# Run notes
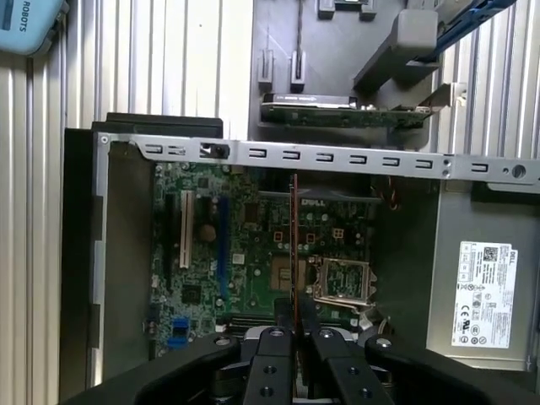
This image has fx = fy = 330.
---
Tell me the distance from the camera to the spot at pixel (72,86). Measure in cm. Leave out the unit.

38.1

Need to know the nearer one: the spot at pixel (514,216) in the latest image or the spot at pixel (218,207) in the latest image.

spot at pixel (514,216) in the latest image

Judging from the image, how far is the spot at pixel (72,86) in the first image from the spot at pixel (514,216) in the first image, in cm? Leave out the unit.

45.3

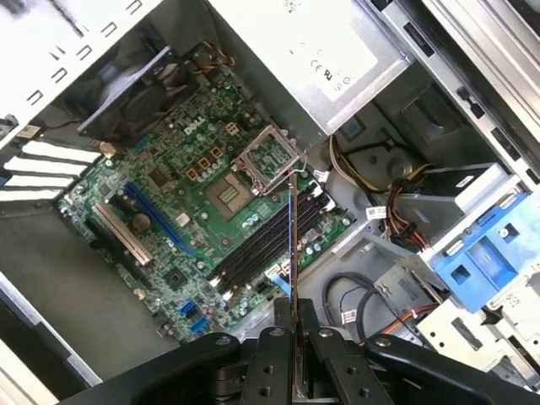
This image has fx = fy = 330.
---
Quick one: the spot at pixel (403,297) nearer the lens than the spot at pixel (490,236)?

no

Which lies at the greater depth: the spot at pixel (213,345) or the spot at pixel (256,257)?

spot at pixel (256,257)

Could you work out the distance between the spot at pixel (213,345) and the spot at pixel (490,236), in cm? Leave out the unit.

20.7

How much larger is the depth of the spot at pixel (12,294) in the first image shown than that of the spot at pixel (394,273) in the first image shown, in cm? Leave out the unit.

8.1

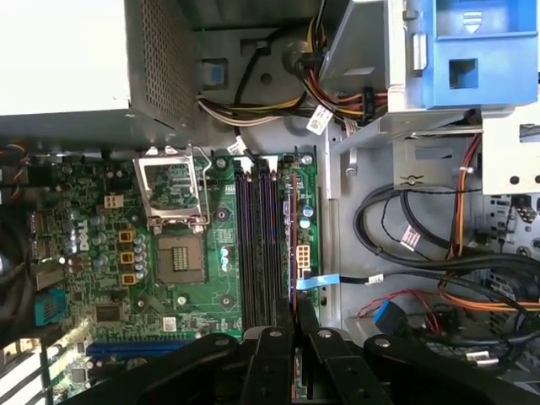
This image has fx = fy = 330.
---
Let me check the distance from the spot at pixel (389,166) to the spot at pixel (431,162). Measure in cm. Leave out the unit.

5.7

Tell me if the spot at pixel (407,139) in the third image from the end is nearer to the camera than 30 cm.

no

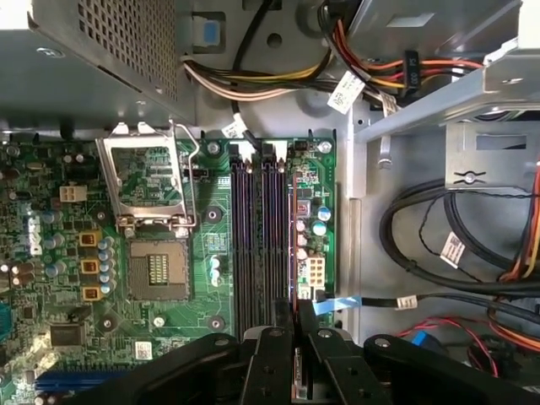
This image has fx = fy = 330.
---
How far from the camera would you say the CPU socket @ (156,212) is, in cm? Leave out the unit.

21.4

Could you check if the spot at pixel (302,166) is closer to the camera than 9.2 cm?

no

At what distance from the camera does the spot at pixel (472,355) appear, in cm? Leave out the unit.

21.2

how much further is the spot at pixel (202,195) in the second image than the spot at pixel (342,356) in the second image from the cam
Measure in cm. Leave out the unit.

27.8

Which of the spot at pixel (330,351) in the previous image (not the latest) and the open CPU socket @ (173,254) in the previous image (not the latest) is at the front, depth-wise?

spot at pixel (330,351) in the previous image (not the latest)

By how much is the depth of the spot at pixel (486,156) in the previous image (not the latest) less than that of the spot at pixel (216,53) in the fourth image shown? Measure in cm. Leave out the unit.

8.6

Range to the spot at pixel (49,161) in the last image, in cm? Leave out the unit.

21.9

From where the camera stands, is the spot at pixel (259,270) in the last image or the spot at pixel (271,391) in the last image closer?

spot at pixel (271,391) in the last image

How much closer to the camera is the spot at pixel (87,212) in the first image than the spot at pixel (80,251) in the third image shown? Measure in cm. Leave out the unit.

6.4

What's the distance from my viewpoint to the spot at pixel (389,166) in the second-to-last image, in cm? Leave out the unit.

29.2

